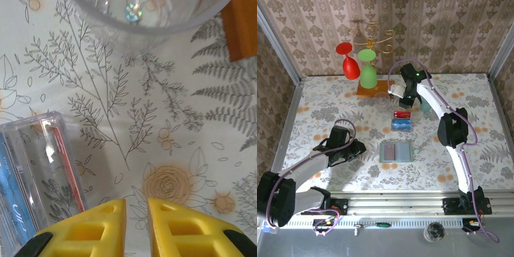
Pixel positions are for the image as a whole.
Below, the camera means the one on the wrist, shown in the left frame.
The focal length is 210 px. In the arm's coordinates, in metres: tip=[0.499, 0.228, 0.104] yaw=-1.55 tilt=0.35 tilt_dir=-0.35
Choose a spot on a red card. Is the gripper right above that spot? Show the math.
Red card: pixel (71, 174)
Spot straight below the gripper: (122, 159)
Gap right in the picture ≈ -0.044 m
Gap up in the picture ≈ -0.011 m
Picture right, in the arm's axes = (cos(yaw), sin(yaw)) = (cos(-1.55), sin(-1.55)) = (0.021, -1.000)
Picture up, in the arm's axes = (-sin(yaw), cos(yaw)) = (1.000, 0.021)
Move = gap right · picture right + gap up · picture up = -0.044 · (0.021, -1.000) + (-0.011) · (1.000, 0.021) = (-0.012, 0.044) m
Goal = tip + move = (0.499, 0.228) + (-0.012, 0.044) = (0.487, 0.272) m
Distance to move = √((-0.012)² + 0.044²) = 0.046 m
Lined up (within 0.02 m)? 0.046 ≥ 0.02, so no
